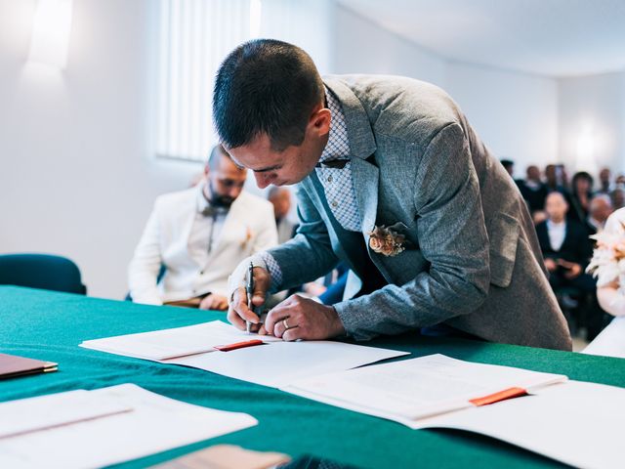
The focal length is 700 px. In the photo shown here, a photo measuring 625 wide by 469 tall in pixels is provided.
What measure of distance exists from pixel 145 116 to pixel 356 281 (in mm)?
4071

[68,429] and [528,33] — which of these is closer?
[68,429]

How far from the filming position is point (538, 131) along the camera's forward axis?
12.6 metres

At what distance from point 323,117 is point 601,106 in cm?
1228

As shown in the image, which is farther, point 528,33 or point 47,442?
point 528,33

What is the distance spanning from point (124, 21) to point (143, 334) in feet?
13.8

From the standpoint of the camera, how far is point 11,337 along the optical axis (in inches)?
59.5

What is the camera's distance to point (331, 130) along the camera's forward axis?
60.2 inches

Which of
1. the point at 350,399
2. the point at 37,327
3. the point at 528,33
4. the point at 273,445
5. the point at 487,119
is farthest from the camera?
the point at 487,119

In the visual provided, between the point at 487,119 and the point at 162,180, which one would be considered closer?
the point at 162,180

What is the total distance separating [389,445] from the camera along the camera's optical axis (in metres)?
0.81

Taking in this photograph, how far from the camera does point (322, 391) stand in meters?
1.03

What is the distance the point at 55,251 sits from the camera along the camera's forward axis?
188 inches

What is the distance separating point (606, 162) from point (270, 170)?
12.1 m

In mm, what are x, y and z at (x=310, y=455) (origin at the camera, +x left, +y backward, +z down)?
(3, -773, 245)

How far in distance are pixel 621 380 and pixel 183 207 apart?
263 centimetres

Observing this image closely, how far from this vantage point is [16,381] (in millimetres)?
1132

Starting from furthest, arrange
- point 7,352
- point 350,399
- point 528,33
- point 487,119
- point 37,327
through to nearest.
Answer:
point 487,119
point 528,33
point 37,327
point 7,352
point 350,399

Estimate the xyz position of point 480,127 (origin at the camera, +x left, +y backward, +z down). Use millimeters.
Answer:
(-2830, -11727, -1796)

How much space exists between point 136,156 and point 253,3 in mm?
2045

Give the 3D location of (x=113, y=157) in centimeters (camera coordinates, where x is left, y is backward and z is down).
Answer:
(148, -520, -57)

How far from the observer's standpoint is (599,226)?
22.8 ft

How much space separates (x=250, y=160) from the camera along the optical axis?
1392 mm
